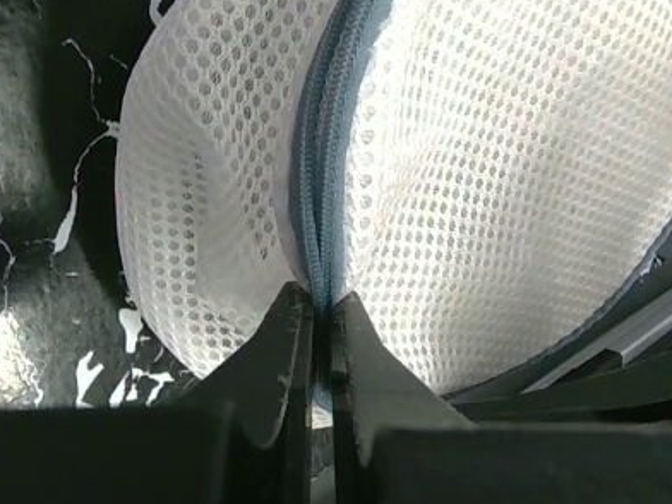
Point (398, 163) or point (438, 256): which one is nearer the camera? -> The closer one is point (398, 163).
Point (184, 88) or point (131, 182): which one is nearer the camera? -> The closer one is point (184, 88).
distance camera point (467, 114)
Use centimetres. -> Close to 15.3 cm.
